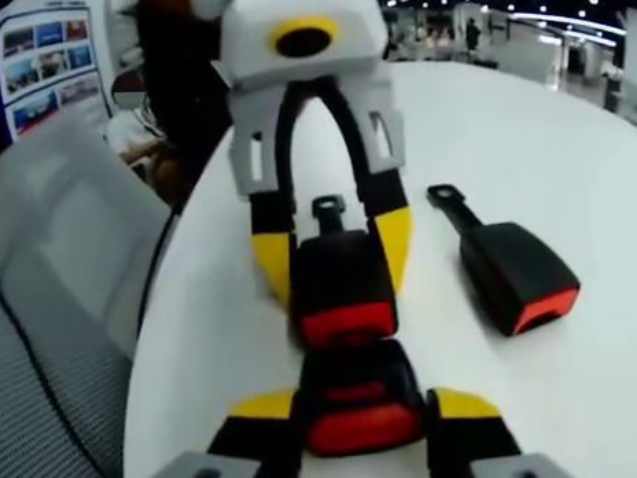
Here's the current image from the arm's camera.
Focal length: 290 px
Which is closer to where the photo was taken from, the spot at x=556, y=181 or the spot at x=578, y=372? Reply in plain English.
The spot at x=578, y=372 is closer.
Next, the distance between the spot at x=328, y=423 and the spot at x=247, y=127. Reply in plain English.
They're about 14.8 cm apart.
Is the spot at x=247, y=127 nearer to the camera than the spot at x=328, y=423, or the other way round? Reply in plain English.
The spot at x=328, y=423 is closer.
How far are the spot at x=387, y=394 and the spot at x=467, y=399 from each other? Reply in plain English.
Approximately 3.1 cm.
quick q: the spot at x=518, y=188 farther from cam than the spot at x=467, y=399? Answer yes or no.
yes
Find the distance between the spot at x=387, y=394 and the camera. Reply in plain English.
I'd estimate 9.7 cm.
